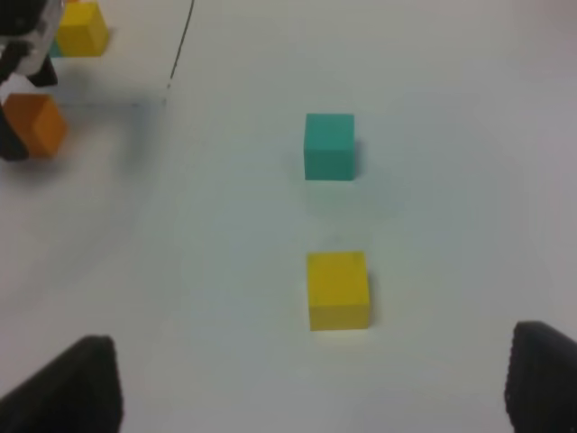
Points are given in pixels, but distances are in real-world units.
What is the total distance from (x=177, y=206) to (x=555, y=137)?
1.080 feet

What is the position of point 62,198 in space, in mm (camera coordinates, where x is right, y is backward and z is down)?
(-188, -461, -19)

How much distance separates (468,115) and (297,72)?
171 mm

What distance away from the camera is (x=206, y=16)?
0.62 metres

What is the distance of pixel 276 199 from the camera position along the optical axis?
447 mm

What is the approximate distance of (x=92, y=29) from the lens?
551mm

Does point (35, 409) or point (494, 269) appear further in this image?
point (494, 269)

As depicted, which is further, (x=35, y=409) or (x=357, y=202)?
(x=357, y=202)

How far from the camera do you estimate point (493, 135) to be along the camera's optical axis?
1.572ft

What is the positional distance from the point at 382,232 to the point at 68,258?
244 mm

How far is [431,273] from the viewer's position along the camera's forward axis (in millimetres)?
396

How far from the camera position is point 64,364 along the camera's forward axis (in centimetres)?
10.1

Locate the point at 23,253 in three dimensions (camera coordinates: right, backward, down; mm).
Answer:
(-205, -427, 26)

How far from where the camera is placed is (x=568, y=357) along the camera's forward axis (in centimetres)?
9.7

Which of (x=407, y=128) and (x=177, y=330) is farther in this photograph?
(x=407, y=128)

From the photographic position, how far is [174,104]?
0.53 m

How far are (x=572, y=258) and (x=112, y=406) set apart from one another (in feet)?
1.22

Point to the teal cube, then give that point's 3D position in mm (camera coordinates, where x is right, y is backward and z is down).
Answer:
(328, 145), at (33, -432, -59)
